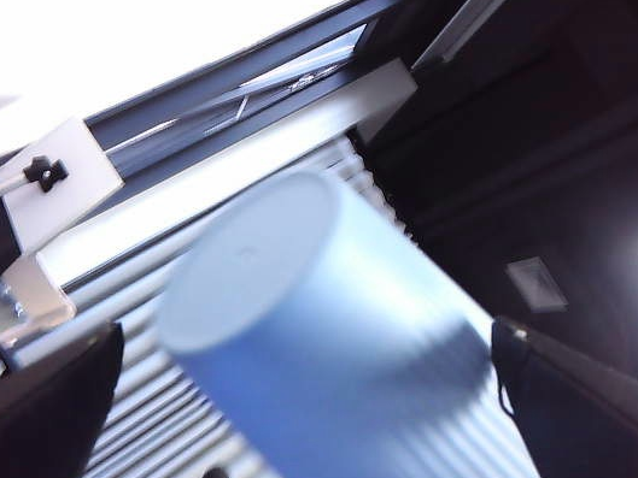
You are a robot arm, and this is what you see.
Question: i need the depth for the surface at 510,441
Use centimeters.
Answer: 11.5 centimeters

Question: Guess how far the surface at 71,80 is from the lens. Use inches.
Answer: 40.1 inches

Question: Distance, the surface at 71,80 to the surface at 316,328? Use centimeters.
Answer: 106.9 centimeters

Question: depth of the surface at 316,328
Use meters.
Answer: 0.109 meters

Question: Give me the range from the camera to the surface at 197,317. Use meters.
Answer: 0.122 meters

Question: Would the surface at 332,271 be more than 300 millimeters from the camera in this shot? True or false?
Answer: false

